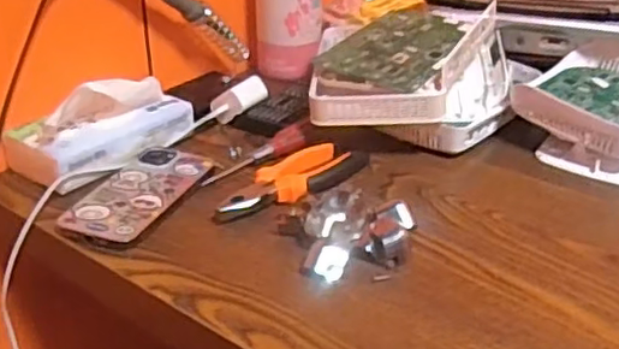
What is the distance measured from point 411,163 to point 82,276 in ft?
0.988

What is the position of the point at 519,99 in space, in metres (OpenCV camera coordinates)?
(0.187, -0.066, 0.670)

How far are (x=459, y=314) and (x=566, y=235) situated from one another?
13.2 centimetres

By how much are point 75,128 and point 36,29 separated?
0.087 meters

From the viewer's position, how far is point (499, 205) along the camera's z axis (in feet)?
1.955

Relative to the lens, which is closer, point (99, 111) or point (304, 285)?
point (304, 285)

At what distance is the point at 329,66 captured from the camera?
664mm

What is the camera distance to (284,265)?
1.709 feet

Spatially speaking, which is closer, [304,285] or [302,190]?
[304,285]

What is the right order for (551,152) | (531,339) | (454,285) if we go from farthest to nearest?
(551,152)
(454,285)
(531,339)

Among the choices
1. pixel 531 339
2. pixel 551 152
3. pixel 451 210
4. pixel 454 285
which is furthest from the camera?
pixel 551 152

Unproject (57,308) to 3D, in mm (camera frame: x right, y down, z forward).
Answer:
(-254, 135, 718)

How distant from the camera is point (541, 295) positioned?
49.9 centimetres

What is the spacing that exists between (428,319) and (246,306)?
11.9 centimetres

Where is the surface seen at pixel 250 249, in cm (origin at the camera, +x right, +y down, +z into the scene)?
(-4.4, 5.6, 53.8)

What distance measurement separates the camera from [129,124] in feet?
2.067

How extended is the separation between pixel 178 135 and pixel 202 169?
0.220 feet

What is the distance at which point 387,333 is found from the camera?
1.506 feet

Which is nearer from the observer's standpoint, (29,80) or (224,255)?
(224,255)

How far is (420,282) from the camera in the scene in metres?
0.508

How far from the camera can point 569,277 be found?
516 millimetres

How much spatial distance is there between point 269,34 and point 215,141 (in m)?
0.168

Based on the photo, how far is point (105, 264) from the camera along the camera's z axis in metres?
0.517
